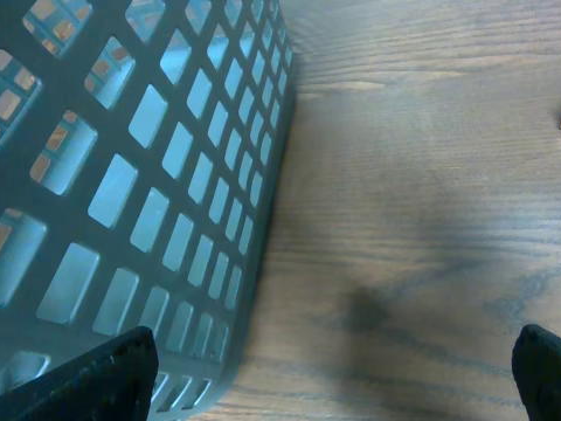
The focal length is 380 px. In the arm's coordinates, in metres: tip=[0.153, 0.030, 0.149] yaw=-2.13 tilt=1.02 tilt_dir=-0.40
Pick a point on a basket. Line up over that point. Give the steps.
Basket: at (125, 101)
Where the gripper would land: (395, 399)
Offset right in the picture ≈ -0.072 m
Offset up in the picture ≈ 0.083 m
Picture right, in the arm's axes = (cos(yaw), sin(yaw)) = (cos(-2.13), sin(-2.13)) = (-0.531, -0.848)
Picture up, in the arm's axes = (-sin(yaw), cos(yaw)) = (0.848, -0.531)
Move = offset right × picture right + offset up × picture up = -0.072 × (-0.531, -0.848) + 0.083 × (0.848, -0.531) = (0.109, 0.017) m
Target = tip + move = (0.153, 0.030) + (0.109, 0.017) = (0.262, 0.047) m
Distance to move = √(0.109² + 0.017²) = 0.110 m
Already lined up (within 0.02 m)? 0.110 ≥ 0.02, so no
